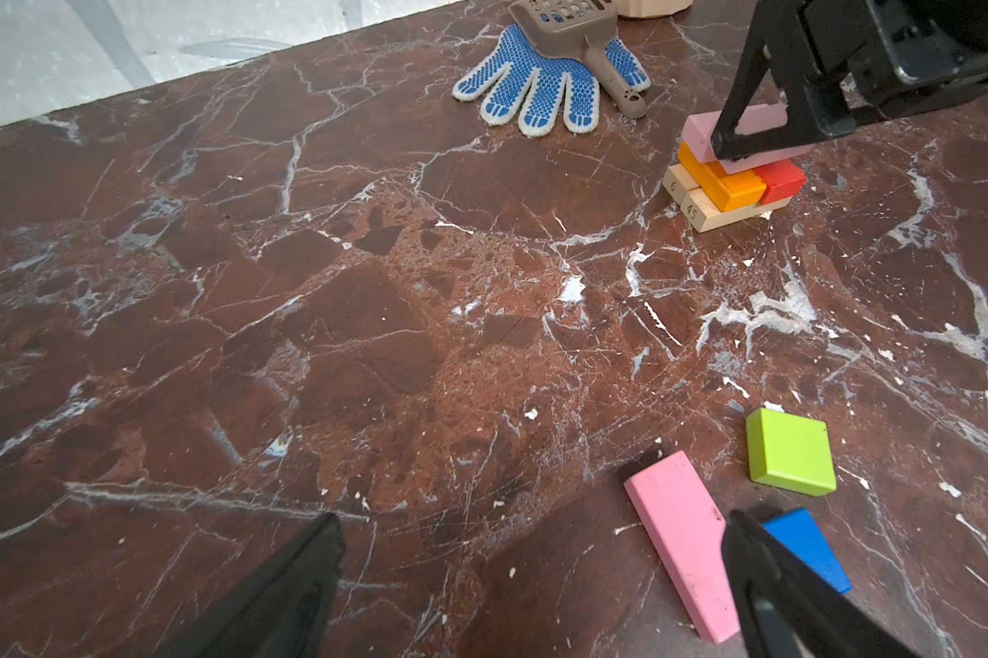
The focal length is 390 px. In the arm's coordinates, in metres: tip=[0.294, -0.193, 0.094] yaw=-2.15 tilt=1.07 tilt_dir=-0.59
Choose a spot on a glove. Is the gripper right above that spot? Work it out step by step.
Glove: pixel (540, 89)
Where the gripper would land: (526, 561)
Error right in the image: about 0.013 m
Error up in the image: about 0.332 m
Image right, in the arm's axes = (cos(yaw), sin(yaw)) = (cos(-2.15), sin(-2.15)) = (-0.547, -0.837)
Image up, in the arm's axes = (-sin(yaw), cos(yaw)) = (0.837, -0.547)
Move = error right * image right + error up * image up = 0.013 * (-0.547, -0.837) + 0.332 * (0.837, -0.547) = (0.271, -0.192) m
Target = tip + move = (0.294, -0.193) + (0.271, -0.192) = (0.565, -0.385) m
Length of the move = sqrt(0.271^2 + (-0.192)^2) = 0.332 m
Lined up (within 0.02 m)? 0.332 >= 0.02, so no
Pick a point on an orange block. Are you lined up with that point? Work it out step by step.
Orange block: pixel (719, 178)
Where the gripper would land: (526, 561)
Error right in the image: about 0.126 m
Error up in the image: about 0.196 m
Image right, in the arm's axes = (cos(yaw), sin(yaw)) = (cos(-2.15), sin(-2.15)) = (-0.547, -0.837)
Image up, in the arm's axes = (-sin(yaw), cos(yaw)) = (0.837, -0.547)
Move = error right * image right + error up * image up = 0.126 * (-0.547, -0.837) + 0.196 * (0.837, -0.547) = (0.095, -0.213) m
Target = tip + move = (0.294, -0.193) + (0.095, -0.213) = (0.389, -0.406) m
Length of the move = sqrt(0.095^2 + (-0.213)^2) = 0.233 m
Lined up (within 0.02 m)? 0.233 >= 0.02, so no
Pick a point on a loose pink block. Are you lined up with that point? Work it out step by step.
Loose pink block: pixel (680, 542)
Where the gripper would land: (526, 561)
Error right in the image: about 0.064 m
Error up in the image: about 0.005 m
Image right, in the arm's axes = (cos(yaw), sin(yaw)) = (cos(-2.15), sin(-2.15)) = (-0.547, -0.837)
Image up, in the arm's axes = (-sin(yaw), cos(yaw)) = (0.837, -0.547)
Move = error right * image right + error up * image up = 0.064 * (-0.547, -0.837) + 0.005 * (0.837, -0.547) = (-0.031, -0.056) m
Target = tip + move = (0.294, -0.193) + (-0.031, -0.056) = (0.263, -0.249) m
Length of the move = sqrt((-0.031)^2 + (-0.056)^2) = 0.064 m
Lined up (within 0.02 m)? 0.064 >= 0.02, so no
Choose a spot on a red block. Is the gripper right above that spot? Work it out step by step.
Red block: pixel (782, 178)
Where the gripper would land: (526, 561)
Error right in the image: about 0.168 m
Error up in the image: about 0.197 m
Image right, in the arm's axes = (cos(yaw), sin(yaw)) = (cos(-2.15), sin(-2.15)) = (-0.547, -0.837)
Image up, in the arm's axes = (-sin(yaw), cos(yaw)) = (0.837, -0.547)
Move = error right * image right + error up * image up = 0.168 * (-0.547, -0.837) + 0.197 * (0.837, -0.547) = (0.073, -0.248) m
Target = tip + move = (0.294, -0.193) + (0.073, -0.248) = (0.367, -0.441) m
Length of the move = sqrt(0.073^2 + (-0.248)^2) = 0.259 m
Lined up (within 0.02 m)? 0.259 >= 0.02, so no
